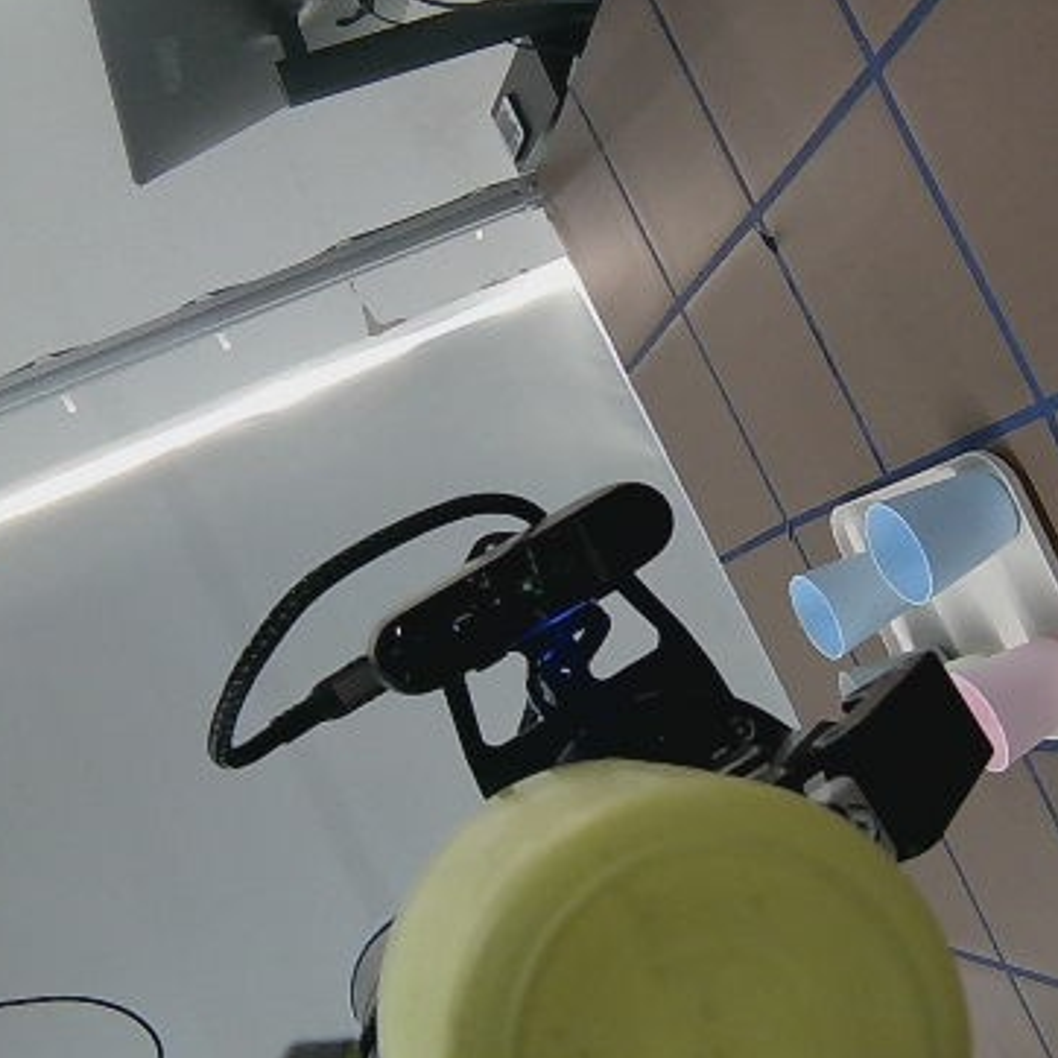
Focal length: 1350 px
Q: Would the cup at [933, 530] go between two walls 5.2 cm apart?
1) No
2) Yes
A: 1
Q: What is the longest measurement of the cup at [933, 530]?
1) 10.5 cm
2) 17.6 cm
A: 1
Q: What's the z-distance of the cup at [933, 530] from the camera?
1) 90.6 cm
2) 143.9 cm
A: 1
